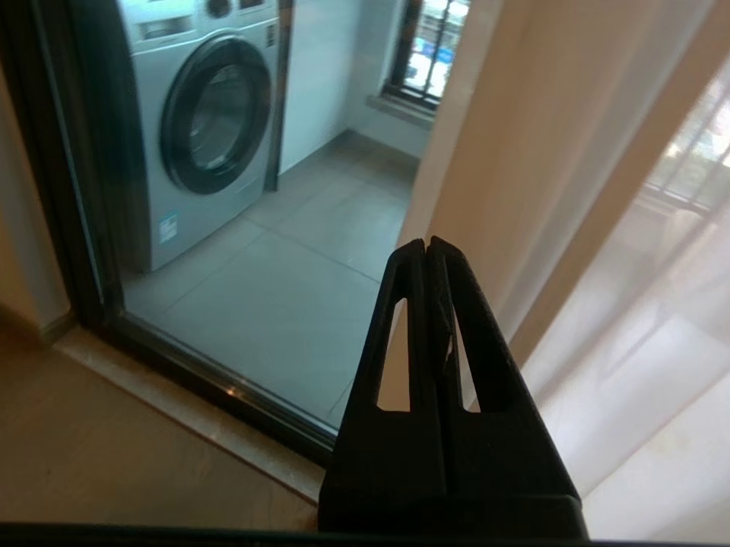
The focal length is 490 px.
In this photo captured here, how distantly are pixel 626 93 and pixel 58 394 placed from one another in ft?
4.292

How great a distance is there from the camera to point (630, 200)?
0.392 metres

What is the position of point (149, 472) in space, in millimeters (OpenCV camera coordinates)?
(-468, 436, 1081)

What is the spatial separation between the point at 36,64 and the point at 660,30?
98.2cm

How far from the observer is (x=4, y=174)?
101.1cm

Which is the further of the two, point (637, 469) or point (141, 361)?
point (141, 361)

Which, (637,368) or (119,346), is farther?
(119,346)

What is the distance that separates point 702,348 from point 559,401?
218 millimetres

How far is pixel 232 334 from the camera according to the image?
136.4 centimetres

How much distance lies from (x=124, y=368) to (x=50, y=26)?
0.787m

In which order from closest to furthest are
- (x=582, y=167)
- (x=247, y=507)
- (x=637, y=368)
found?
(x=582, y=167) < (x=637, y=368) < (x=247, y=507)

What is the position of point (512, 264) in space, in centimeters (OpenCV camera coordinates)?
(15.1, -0.9, 49.2)

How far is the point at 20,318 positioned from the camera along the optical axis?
1.263 meters

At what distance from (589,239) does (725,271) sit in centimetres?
21.1

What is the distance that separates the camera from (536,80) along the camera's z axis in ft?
1.361

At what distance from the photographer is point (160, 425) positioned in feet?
3.852

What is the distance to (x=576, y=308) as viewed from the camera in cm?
58.9

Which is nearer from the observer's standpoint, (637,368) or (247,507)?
(637,368)

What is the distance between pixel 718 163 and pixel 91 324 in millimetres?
1378

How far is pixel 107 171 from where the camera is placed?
1148 mm

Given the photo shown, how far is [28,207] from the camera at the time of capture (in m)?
1.089

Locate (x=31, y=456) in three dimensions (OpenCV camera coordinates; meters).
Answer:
(-0.708, 0.389, 1.064)

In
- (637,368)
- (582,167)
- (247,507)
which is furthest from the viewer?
(247,507)
